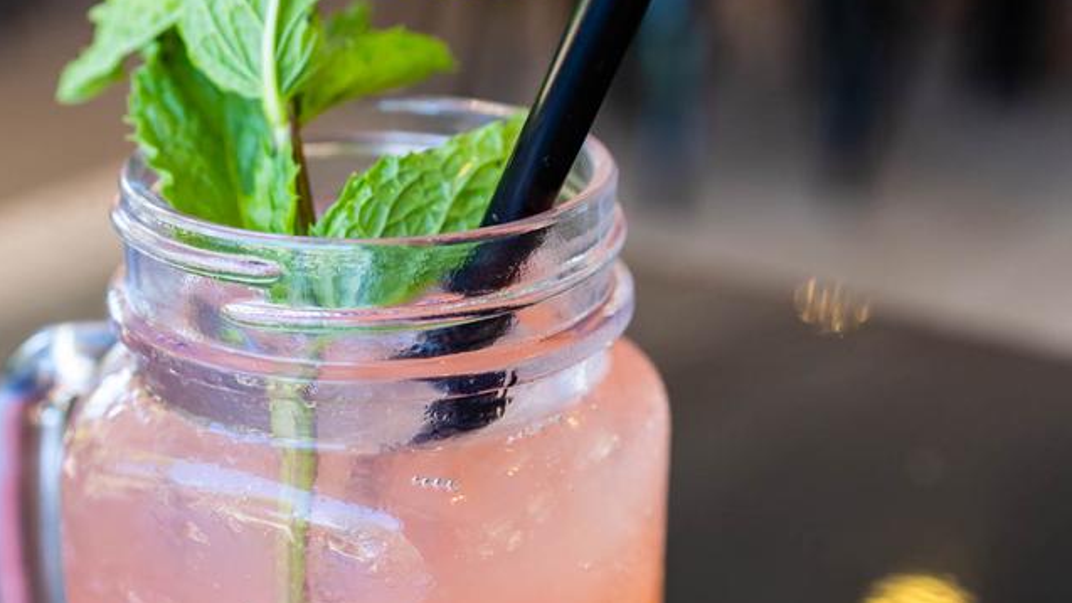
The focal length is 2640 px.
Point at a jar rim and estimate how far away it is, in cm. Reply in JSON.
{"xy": [179, 226], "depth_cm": 34.7}
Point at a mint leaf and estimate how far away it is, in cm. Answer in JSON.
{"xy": [424, 187], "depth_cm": 35.8}
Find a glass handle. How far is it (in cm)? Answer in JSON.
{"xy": [36, 512], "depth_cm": 43.1}
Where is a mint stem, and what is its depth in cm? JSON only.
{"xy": [293, 497], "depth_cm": 35.0}
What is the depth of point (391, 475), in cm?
35.0
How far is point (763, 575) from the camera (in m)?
0.489
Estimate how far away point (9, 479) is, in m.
0.412
